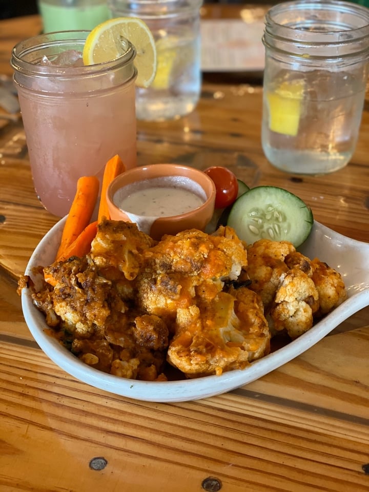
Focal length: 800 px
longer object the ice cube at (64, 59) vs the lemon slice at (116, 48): The lemon slice
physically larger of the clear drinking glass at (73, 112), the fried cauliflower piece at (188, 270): The clear drinking glass
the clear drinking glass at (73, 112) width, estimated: 7.6 centimeters
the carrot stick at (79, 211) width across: 1.3 centimeters
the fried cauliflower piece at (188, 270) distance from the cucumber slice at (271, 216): 9.3 centimeters
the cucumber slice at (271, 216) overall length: 5.3 centimeters
